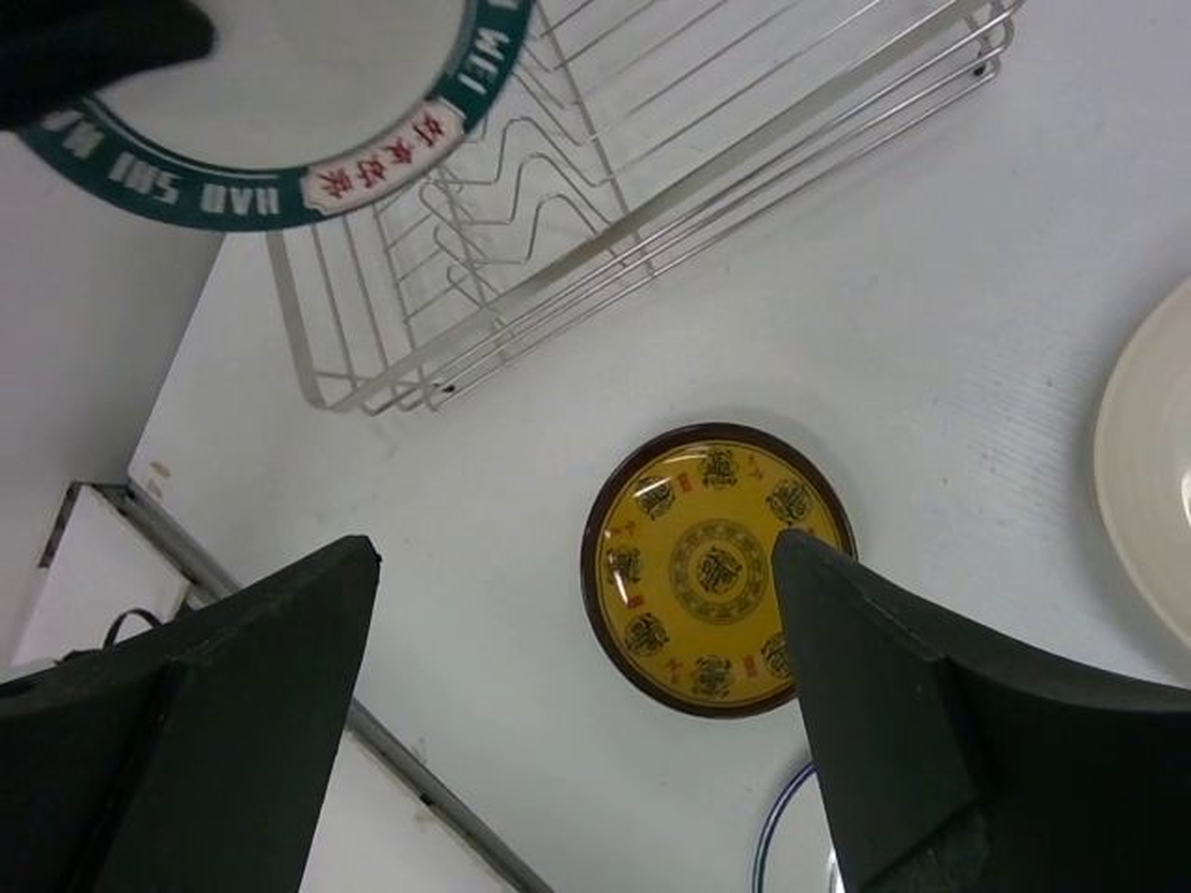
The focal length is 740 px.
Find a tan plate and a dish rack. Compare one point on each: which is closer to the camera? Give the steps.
Tan plate: at (689, 519), depth: about 39.9 cm
Dish rack: at (652, 125), depth: about 44.6 cm
Depths: 39.9 < 44.6
Answer: tan plate
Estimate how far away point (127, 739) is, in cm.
7.1
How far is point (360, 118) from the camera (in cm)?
25.8
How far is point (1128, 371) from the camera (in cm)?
32.0
